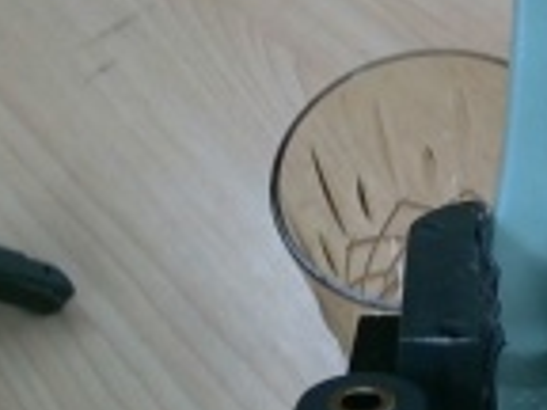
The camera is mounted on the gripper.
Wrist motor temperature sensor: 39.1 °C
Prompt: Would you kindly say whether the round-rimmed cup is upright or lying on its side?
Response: The cup appears to be standing upright.

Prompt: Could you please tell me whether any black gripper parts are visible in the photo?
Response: Yes, black gripper parts are visible in the photo.

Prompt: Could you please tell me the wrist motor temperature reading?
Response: 39.1 °C

Prompt: how far the spot at (66,381) from the spot at pixel (529,146)
A rough figure will do.
Response: 25 cm

Prompt: How far back from the spot at pixel (529,146) is the spot at (66,381) along the optical axis? A rough figure will do.
Response: 22 cm

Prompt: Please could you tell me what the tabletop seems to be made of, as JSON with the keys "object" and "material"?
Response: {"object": "tabletop", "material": "wood or wood-look laminate"}

Prompt: The spot at (74,275): more than 20 cm from the lens or not? (Y/N)
Response: Y

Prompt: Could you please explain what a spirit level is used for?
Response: A spirit level is used to check whether a surface is perfectly horizontal or vertical.

